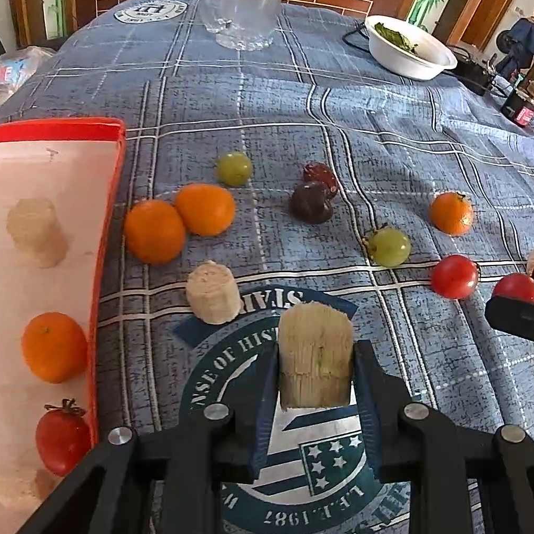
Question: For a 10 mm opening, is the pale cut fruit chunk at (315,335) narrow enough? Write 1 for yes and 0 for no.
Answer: 0

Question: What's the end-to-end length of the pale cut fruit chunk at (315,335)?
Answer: 37 mm

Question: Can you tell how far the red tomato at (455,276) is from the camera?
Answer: 200 mm

